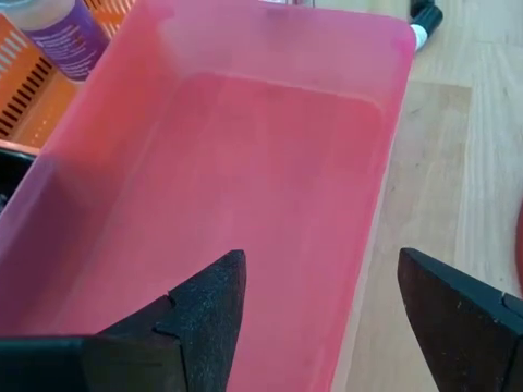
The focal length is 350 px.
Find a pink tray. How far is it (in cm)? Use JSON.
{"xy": [263, 163], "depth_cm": 25.2}
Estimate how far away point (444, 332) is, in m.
0.080
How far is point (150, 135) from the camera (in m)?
0.270
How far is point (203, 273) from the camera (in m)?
0.087
